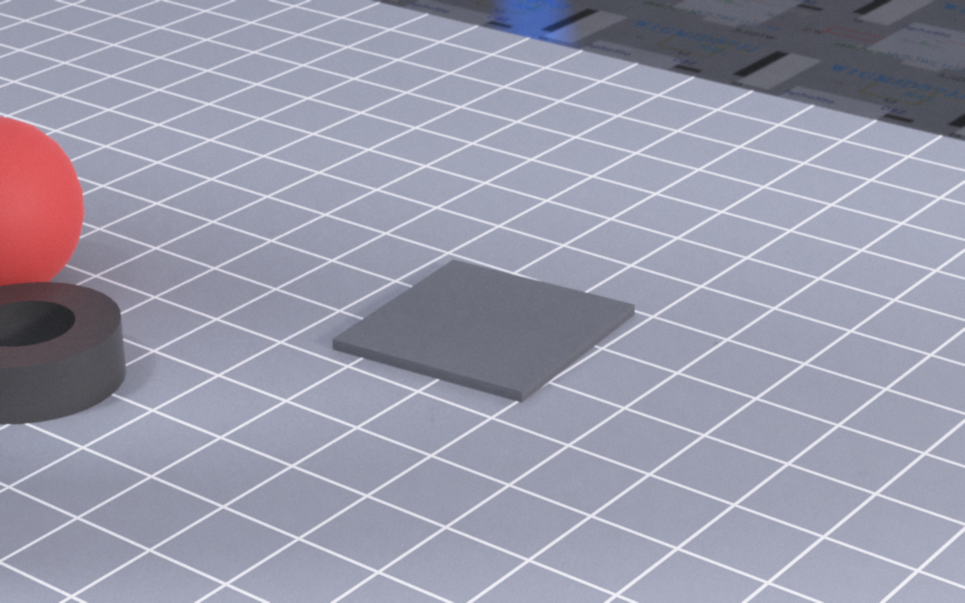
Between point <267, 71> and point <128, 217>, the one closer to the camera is point <128, 217>.
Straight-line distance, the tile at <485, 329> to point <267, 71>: 27 centimeters.
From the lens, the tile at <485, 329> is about 72 centimeters away.
